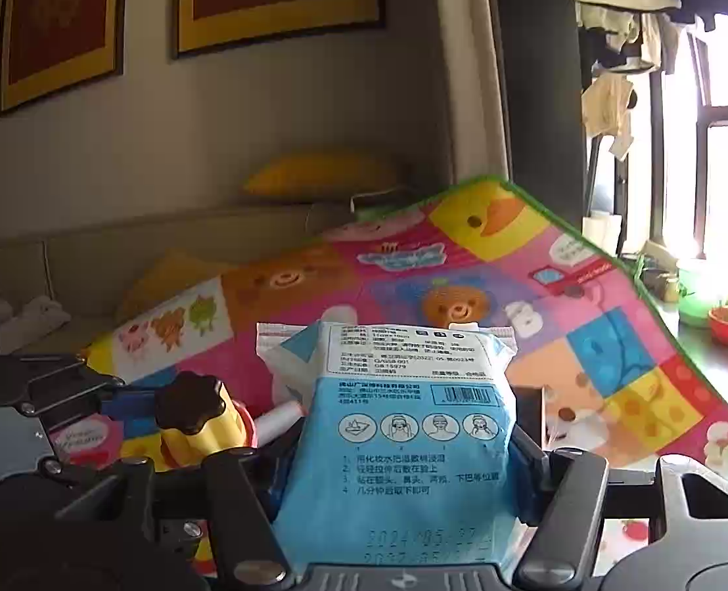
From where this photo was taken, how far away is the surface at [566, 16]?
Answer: about 97.6 centimeters
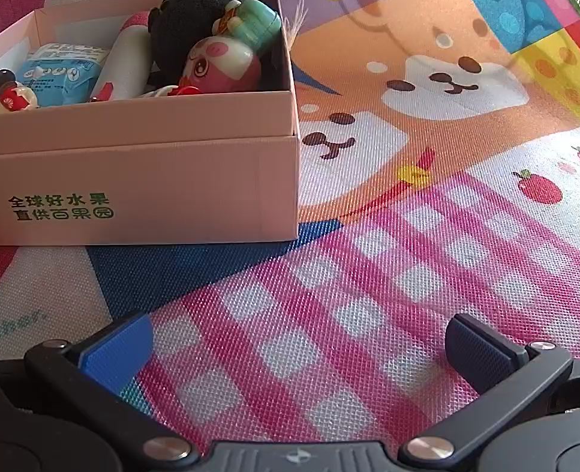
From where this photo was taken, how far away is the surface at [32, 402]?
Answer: about 8.2 centimeters
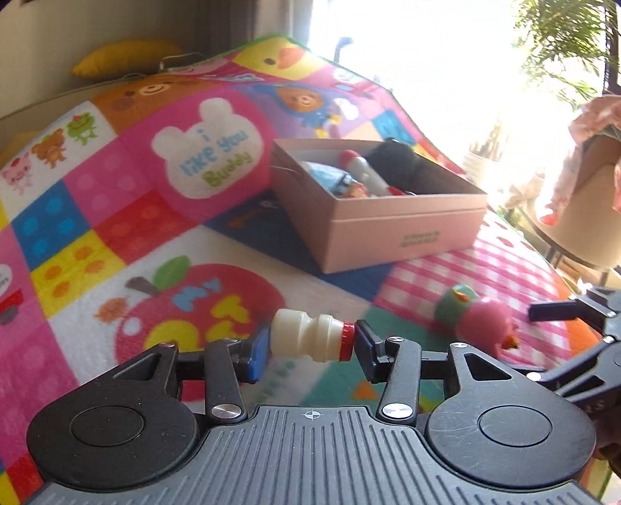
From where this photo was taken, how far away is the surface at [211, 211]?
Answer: about 32.8 centimeters
